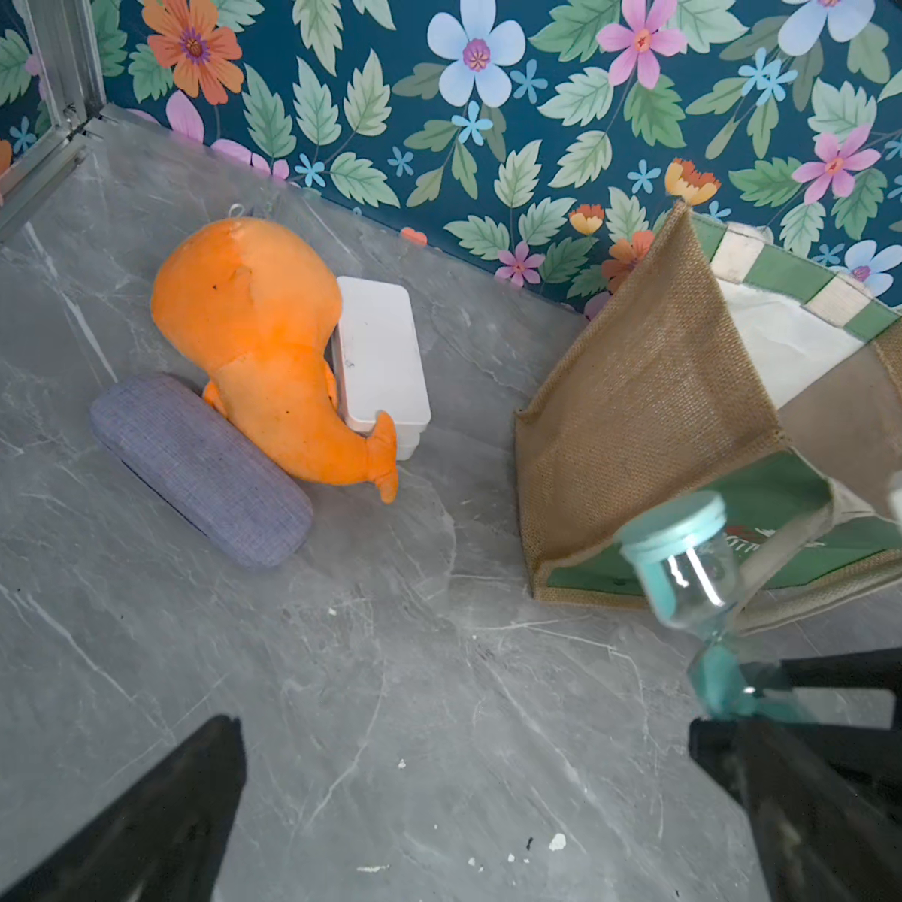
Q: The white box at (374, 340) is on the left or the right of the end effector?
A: left
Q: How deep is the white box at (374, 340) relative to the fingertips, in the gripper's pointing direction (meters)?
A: about 0.344 meters
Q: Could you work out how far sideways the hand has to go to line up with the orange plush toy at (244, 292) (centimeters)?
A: left: 17.0 centimeters
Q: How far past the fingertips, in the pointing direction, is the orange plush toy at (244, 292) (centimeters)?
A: about 28.6 centimeters
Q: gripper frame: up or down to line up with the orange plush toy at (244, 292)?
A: up
